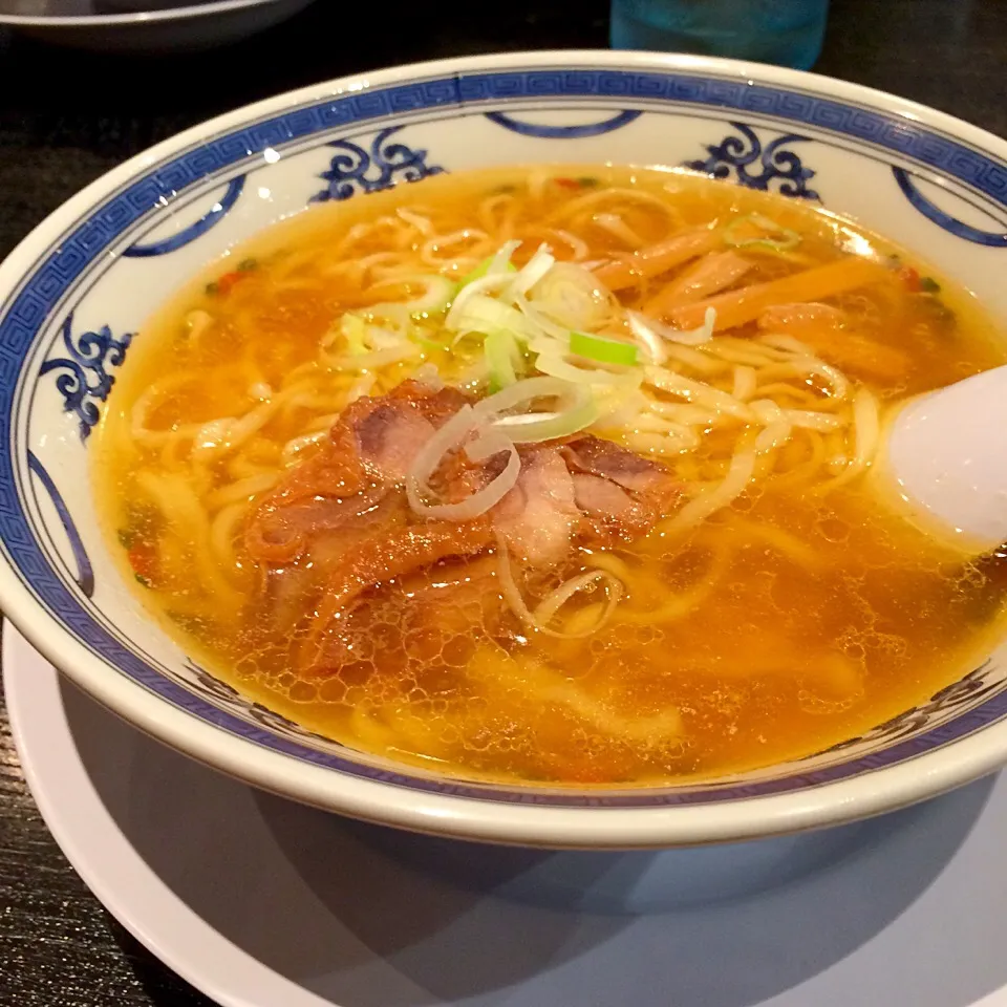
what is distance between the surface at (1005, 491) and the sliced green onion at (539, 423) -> around 3 inches
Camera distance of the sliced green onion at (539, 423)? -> around 11 inches
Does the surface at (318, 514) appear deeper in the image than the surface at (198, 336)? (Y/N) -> N
